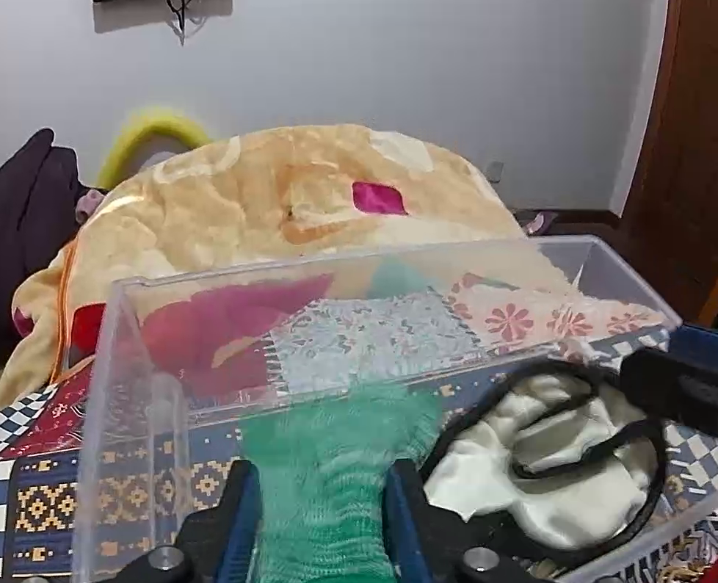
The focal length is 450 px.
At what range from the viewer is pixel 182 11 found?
1.089 metres

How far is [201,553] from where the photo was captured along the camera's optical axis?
0.239 feet

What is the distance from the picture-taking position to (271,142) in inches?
27.76

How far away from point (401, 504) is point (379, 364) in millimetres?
146

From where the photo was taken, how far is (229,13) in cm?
115.1

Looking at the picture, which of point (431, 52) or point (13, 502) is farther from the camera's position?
point (431, 52)

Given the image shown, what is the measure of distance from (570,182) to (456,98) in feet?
2.663

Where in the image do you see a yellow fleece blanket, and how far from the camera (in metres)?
(294, 200), 0.659 metres

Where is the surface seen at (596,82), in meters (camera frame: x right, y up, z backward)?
(1.088, 0.993, -1.709)

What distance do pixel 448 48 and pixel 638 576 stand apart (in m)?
1.654

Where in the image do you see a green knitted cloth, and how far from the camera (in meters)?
[324, 473], 0.122 meters

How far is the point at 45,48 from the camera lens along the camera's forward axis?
97.4cm

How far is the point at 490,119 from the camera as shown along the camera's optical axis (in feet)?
5.472

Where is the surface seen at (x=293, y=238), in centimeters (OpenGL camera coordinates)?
(-8.9, 7.4, -61.2)

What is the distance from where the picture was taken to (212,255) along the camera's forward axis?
1.937 feet

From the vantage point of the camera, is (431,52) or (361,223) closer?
(361,223)

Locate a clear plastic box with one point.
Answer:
(149, 355)

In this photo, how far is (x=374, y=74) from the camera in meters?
1.426

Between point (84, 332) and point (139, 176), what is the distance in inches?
13.75

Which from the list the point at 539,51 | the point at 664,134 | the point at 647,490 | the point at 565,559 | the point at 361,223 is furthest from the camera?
the point at 664,134

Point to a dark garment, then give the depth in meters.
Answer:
[8,252], 0.535 meters
